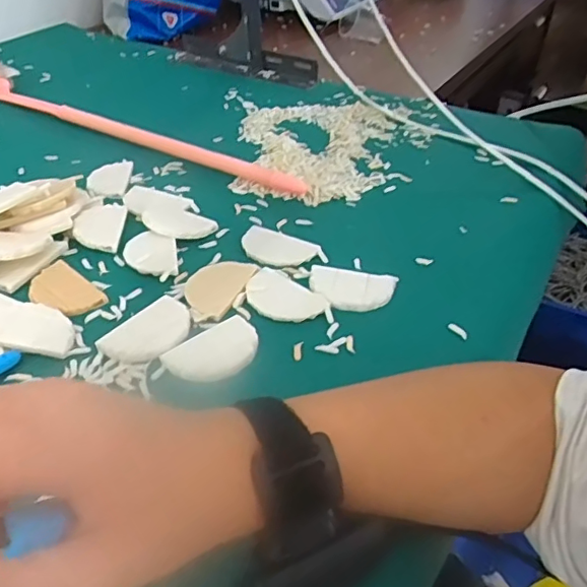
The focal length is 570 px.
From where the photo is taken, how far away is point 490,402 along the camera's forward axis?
298mm

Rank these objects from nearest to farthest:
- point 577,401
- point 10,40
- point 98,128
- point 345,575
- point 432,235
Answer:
point 345,575 < point 577,401 < point 432,235 < point 98,128 < point 10,40

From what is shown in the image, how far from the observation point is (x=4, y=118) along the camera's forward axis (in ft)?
2.31

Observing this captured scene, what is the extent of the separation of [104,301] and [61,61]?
60.3 cm

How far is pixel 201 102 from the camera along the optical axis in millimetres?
772

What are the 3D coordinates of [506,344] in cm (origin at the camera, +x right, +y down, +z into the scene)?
(18.0, 4.3, 48.4)

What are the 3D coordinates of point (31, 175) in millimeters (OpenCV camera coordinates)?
(-282, -128, 609)

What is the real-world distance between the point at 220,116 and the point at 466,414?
1.833ft

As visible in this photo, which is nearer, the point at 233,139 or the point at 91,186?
the point at 91,186

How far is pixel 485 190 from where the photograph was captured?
580 mm

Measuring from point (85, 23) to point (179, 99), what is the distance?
42.4 centimetres

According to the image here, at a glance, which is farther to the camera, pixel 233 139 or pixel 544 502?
pixel 233 139

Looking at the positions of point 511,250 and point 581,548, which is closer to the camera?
point 581,548

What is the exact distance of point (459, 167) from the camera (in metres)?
0.63

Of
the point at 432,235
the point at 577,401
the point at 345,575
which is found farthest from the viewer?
the point at 432,235

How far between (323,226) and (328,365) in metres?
0.17

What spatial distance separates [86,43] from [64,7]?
137mm

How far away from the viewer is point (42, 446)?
164mm

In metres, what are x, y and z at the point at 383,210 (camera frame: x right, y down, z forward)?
(0.088, -0.081, 0.556)

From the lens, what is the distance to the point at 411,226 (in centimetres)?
53.7

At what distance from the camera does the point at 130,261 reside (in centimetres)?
46.8

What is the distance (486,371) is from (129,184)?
1.359ft

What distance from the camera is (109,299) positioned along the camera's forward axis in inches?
17.36
